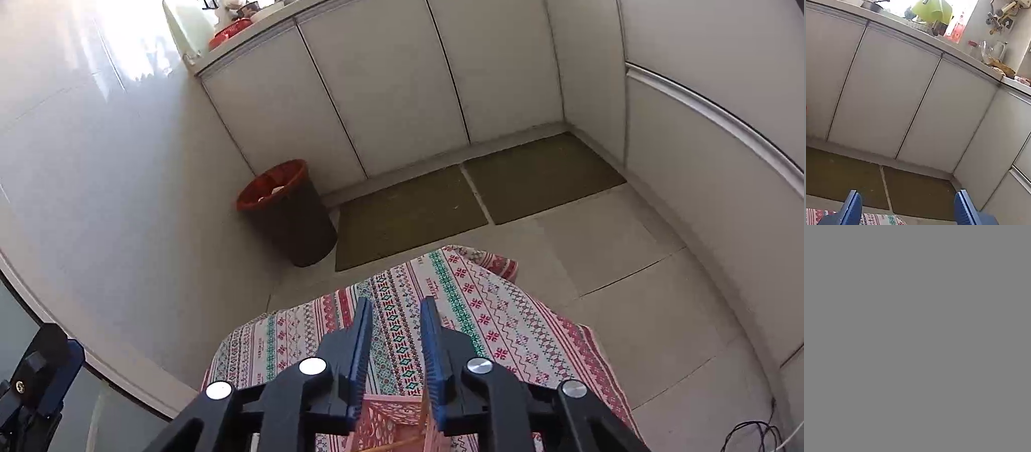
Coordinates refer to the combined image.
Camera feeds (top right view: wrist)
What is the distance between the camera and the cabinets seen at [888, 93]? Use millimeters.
1124 millimeters
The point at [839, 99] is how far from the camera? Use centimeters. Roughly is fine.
107 centimeters
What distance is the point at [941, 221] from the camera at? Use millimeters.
1029 millimeters
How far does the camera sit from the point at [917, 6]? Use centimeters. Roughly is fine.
133 centimeters
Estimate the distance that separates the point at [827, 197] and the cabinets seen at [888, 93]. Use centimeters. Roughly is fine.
58 centimeters
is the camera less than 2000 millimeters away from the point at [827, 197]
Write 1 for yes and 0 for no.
1
